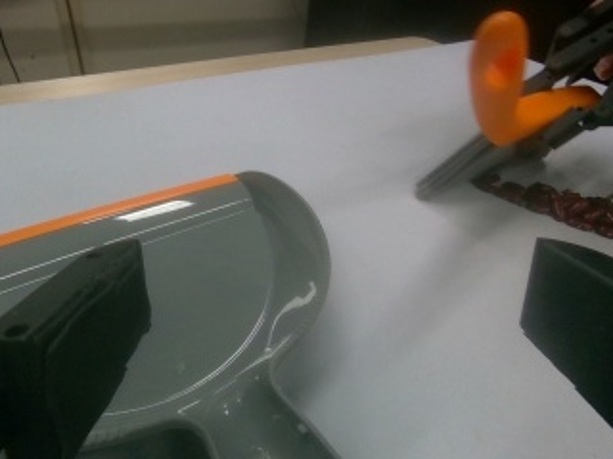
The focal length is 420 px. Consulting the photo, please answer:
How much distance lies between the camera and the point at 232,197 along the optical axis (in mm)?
247

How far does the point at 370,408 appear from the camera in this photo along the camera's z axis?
0.527 ft

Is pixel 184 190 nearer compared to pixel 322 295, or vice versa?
pixel 322 295

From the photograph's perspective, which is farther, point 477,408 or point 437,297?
point 437,297

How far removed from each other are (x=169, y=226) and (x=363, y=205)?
119 millimetres

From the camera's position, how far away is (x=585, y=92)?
0.266 meters

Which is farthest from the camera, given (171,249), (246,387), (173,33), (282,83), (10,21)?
(173,33)

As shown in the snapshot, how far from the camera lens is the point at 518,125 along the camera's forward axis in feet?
0.782

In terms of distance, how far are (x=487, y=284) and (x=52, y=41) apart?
140.4 cm

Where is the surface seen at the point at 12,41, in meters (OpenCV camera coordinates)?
(-0.818, -0.525, 1.113)

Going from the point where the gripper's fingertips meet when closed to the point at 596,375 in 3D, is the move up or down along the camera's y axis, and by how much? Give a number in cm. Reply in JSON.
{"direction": "down", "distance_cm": 1.9}

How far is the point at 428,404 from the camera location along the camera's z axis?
0.541 ft

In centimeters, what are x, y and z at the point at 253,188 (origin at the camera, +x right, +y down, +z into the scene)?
(-3.2, -2.5, 24.8)

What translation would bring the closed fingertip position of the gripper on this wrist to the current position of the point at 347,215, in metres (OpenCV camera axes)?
(0.019, -0.015, 0.143)

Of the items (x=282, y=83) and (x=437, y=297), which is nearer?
(x=437, y=297)

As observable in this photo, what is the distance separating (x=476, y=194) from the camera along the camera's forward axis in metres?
0.293

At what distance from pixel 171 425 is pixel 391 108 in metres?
0.338

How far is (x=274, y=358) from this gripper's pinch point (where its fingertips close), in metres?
0.077

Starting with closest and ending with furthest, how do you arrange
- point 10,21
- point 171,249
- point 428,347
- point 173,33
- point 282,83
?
point 428,347 < point 171,249 < point 282,83 < point 10,21 < point 173,33

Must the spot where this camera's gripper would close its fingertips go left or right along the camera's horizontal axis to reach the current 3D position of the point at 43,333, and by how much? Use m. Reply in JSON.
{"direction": "left", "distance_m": 0.043}

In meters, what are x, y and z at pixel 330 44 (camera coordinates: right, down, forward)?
(0.088, -0.689, 1.545)

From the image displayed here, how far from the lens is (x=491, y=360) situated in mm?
186

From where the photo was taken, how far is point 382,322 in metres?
0.194

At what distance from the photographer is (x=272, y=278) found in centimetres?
20.7

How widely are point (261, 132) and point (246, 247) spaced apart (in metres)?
0.136

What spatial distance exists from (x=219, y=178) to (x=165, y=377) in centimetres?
13.6

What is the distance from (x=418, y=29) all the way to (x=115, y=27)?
0.932 m
